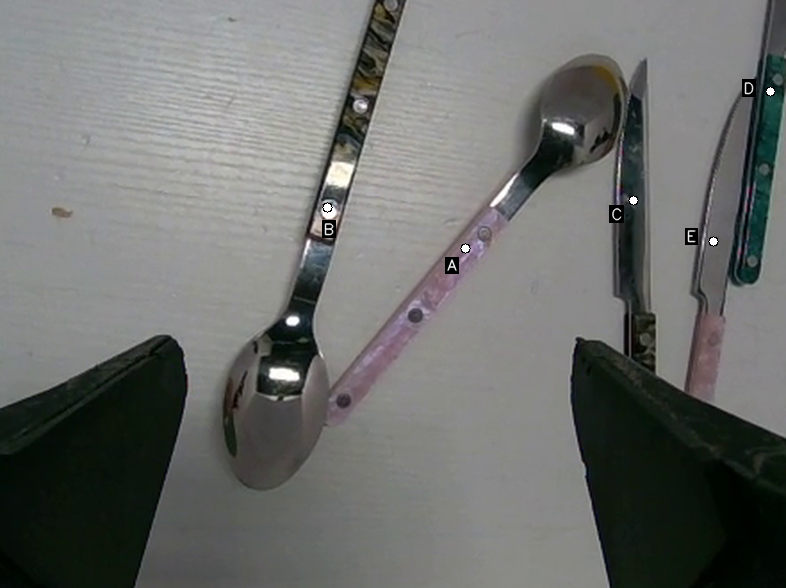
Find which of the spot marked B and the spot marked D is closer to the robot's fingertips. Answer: The spot marked B, it's closer.
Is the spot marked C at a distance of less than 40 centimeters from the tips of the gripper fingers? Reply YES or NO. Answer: YES
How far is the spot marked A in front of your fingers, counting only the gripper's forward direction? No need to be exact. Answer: Something like 12 centimeters.
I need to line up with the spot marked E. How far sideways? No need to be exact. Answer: 16 centimeters right to line up with the spot marked E.
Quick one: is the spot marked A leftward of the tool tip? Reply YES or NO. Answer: NO
